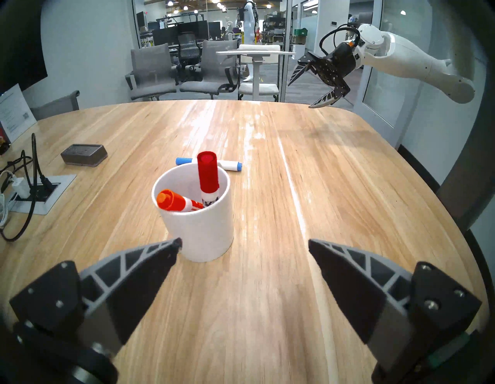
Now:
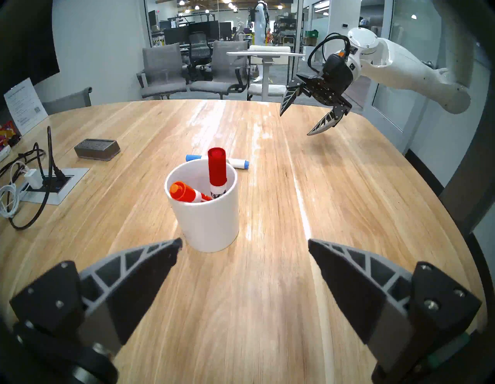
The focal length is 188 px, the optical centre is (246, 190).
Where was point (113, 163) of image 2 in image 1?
[100, 169]
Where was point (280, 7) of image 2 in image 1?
[269, 6]
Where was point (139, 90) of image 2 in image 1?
[128, 92]
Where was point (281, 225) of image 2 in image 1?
[277, 229]
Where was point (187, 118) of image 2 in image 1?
[176, 120]
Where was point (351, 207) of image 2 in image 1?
[348, 207]
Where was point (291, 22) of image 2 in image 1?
[280, 20]
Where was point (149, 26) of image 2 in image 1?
[137, 27]
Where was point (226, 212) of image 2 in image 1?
[219, 219]
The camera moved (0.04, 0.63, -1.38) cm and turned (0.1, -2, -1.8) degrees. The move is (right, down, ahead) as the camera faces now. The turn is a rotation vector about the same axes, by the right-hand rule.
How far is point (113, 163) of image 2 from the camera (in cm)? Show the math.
In image 1: (100, 169)
Lens distortion: too large to triangulate
Depth by eye ~ 41.0 cm
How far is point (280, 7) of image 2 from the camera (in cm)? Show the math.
In image 1: (269, 6)
Lens distortion: too large to triangulate
Depth by eye ~ 413.8 cm
